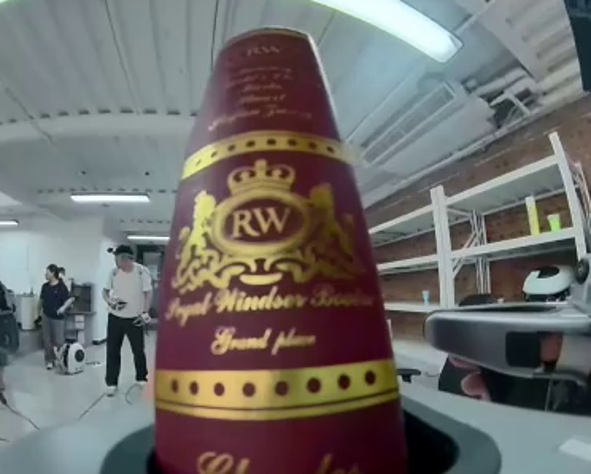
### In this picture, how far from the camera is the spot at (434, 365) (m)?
1.61 meters

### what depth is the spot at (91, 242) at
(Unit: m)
4.26 meters

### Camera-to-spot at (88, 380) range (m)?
2.22 meters

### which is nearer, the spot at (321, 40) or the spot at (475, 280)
the spot at (321, 40)

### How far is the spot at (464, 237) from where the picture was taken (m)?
2.15 meters

